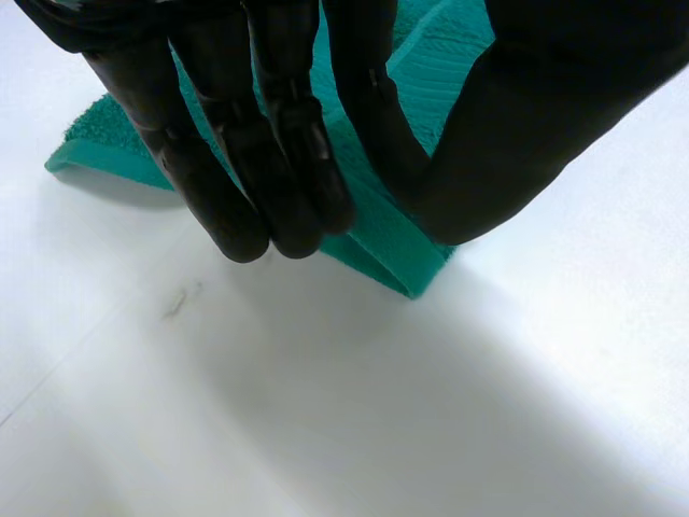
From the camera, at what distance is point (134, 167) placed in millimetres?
216

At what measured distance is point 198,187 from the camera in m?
0.12

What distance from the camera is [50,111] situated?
310 millimetres

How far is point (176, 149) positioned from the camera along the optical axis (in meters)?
0.12
